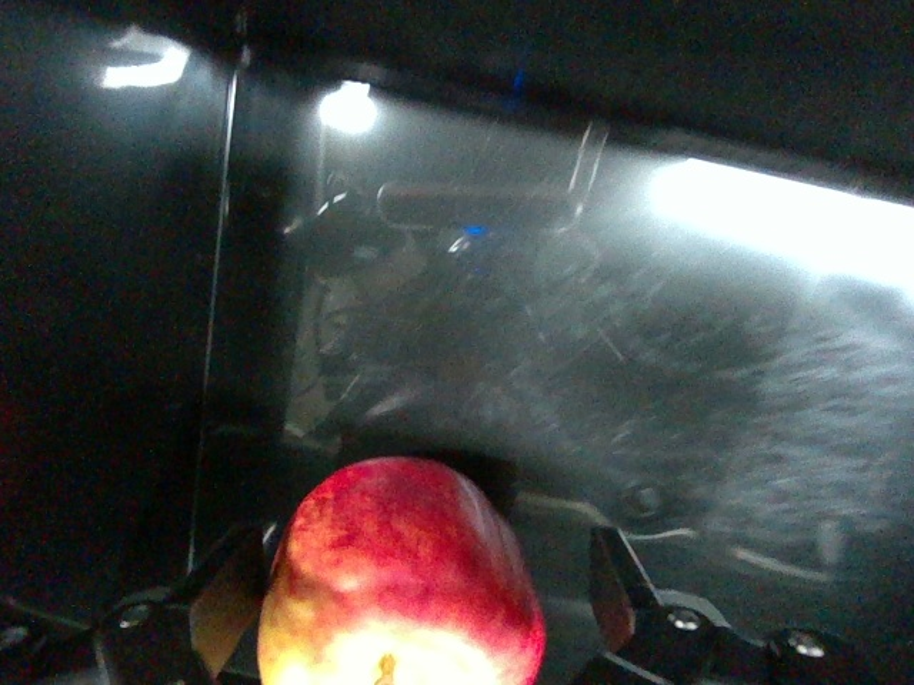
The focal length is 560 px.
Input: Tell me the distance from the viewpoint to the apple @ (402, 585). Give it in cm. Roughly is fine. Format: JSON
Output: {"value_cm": 12}
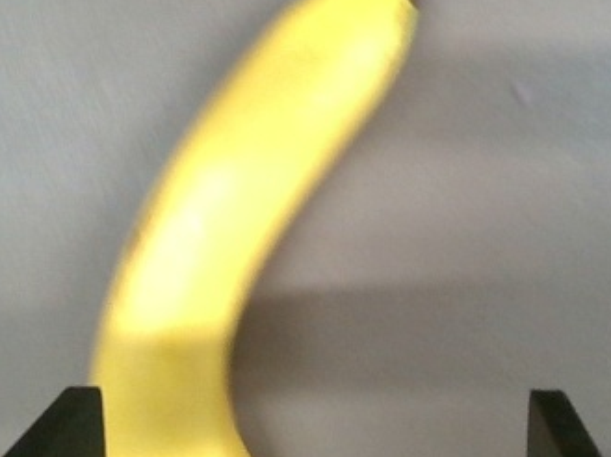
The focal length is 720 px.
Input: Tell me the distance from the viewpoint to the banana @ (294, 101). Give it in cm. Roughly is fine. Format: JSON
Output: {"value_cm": 19}
